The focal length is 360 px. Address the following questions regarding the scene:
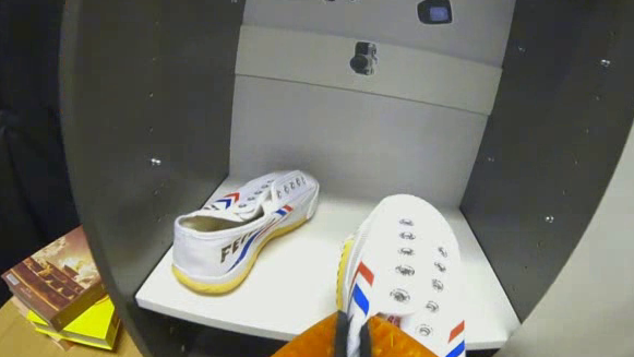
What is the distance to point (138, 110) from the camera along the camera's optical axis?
9.79 inches

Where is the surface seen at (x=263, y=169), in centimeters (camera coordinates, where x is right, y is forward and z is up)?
(-7.7, 50.7, 1.4)

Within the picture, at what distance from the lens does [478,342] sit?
9.94 inches

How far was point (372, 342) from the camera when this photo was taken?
0.114 meters

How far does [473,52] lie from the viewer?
40.6 cm

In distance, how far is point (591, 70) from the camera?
0.718 ft

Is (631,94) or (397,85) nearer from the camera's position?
(631,94)

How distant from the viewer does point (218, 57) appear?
0.377 m

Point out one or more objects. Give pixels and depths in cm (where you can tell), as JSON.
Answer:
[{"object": "back panel", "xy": [368, 120], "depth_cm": 46.0}, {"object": "white shoe", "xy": [405, 274]}, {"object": "cabinet shelf", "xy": [301, 283], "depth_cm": 31.6}]

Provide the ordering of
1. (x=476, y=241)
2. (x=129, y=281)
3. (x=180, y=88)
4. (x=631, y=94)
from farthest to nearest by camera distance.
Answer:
(x=476, y=241), (x=180, y=88), (x=129, y=281), (x=631, y=94)

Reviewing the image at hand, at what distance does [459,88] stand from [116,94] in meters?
0.395

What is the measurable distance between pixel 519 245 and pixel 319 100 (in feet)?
1.024

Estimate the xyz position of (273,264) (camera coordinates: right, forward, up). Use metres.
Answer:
(-0.043, 0.336, -0.095)

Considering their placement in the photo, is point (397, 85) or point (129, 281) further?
point (397, 85)

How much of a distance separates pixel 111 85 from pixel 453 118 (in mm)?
400

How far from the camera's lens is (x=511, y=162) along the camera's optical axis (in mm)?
358

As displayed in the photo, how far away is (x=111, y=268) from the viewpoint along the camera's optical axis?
240mm

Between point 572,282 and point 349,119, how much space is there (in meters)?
0.346
